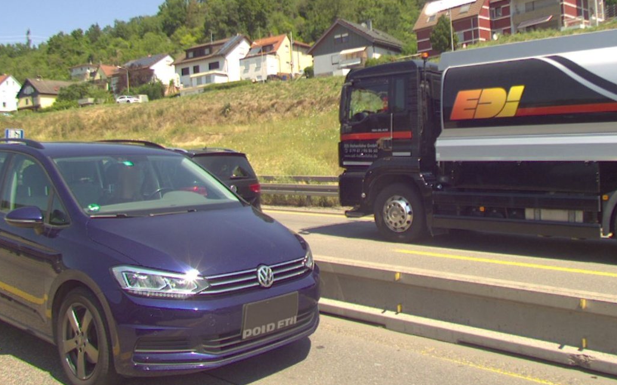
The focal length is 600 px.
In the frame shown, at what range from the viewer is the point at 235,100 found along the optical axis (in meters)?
68.9

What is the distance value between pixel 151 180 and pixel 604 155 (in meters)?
5.69

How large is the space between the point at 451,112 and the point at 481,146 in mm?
775

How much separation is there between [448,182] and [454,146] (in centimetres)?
69

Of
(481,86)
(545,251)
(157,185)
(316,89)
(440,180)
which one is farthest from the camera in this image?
(316,89)

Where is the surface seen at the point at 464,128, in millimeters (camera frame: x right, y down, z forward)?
(2390, -953, 9005)

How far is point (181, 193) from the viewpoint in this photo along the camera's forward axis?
565 centimetres

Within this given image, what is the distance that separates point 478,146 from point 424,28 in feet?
223

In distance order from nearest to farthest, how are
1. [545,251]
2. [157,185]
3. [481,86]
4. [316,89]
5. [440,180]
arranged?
[157,185]
[545,251]
[481,86]
[440,180]
[316,89]

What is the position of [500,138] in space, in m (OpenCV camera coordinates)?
(2.83, -0.77, 8.67)

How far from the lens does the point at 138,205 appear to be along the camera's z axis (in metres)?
5.00

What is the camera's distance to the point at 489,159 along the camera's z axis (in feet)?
28.6

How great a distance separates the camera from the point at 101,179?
6516 millimetres

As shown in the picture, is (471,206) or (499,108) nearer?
(499,108)

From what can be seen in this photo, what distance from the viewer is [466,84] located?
30.1 ft

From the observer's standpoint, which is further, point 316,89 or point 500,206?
point 316,89

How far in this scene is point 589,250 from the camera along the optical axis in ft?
27.2

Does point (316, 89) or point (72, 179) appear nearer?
point (72, 179)

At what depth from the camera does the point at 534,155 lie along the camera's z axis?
8.31 m

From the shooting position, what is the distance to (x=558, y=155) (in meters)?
8.07

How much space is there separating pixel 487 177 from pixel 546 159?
97cm

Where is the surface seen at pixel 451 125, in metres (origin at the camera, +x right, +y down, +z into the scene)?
(2.25, -1.03, 9.28)

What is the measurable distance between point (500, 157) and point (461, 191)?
107 centimetres
